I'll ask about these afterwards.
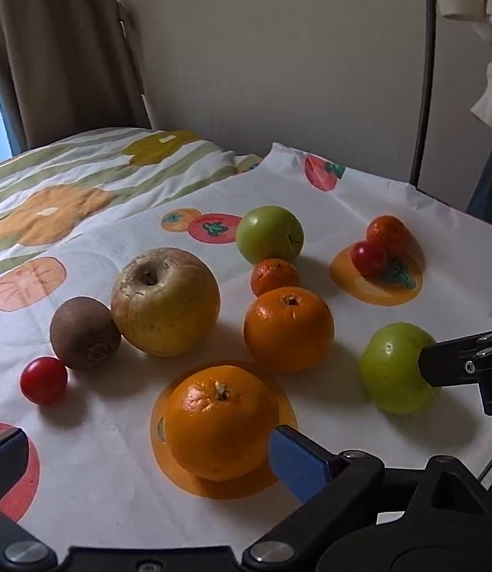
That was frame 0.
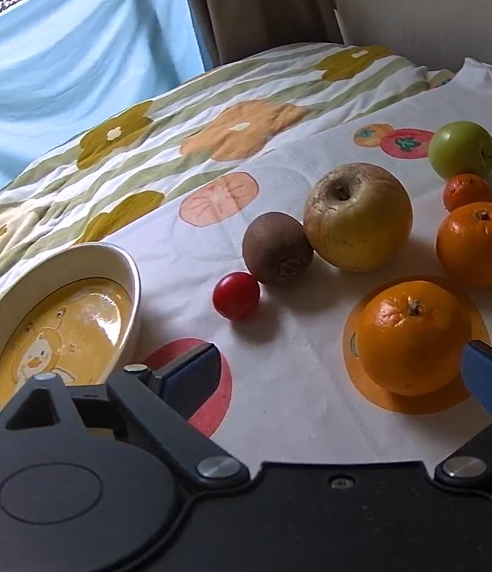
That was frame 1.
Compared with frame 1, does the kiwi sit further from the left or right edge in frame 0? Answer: right
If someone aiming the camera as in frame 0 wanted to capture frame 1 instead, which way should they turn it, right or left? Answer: left
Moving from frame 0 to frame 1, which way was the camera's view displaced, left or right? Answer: left
